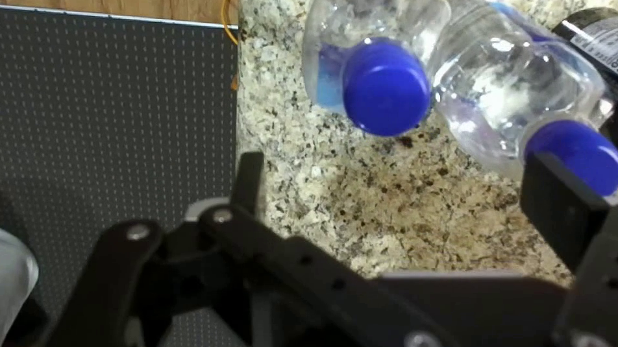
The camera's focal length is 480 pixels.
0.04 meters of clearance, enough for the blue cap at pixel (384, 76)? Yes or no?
Yes.
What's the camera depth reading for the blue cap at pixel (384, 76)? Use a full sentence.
The distance from the camera to the blue cap at pixel (384, 76) is 0.158 meters.
